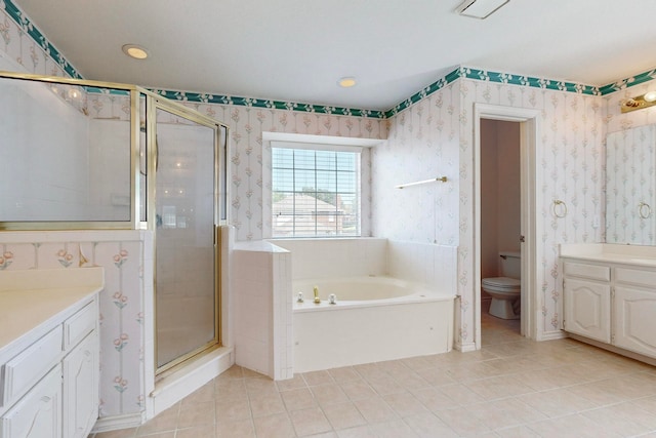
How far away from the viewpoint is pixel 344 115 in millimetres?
3754

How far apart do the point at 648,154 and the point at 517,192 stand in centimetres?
148

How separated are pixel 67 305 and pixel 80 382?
374 mm

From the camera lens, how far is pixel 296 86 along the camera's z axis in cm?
312

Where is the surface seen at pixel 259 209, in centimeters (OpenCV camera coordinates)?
(-70, -10, 347)

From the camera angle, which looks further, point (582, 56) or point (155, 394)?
point (582, 56)

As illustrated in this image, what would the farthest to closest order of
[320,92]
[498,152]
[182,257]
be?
[498,152] → [320,92] → [182,257]

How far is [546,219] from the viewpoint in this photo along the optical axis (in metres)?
3.00

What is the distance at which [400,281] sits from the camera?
3420mm

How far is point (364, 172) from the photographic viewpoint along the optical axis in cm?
418

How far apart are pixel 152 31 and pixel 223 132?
84 cm

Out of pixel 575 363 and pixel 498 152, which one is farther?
pixel 498 152

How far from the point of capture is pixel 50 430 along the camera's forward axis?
117 centimetres

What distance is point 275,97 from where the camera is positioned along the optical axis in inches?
135

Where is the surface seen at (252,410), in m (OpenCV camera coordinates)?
(-0.43, 1.09, 1.91)

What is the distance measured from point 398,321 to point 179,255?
1.69 m

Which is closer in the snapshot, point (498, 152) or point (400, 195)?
point (400, 195)

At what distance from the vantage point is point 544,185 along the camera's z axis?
2986mm

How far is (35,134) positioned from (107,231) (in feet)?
3.05

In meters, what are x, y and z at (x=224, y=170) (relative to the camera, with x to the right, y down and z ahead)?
(-0.85, -0.40, 2.77)

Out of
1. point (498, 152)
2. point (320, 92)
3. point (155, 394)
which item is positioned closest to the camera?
point (155, 394)

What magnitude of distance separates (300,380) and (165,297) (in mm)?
1048

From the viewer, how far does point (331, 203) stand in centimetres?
407
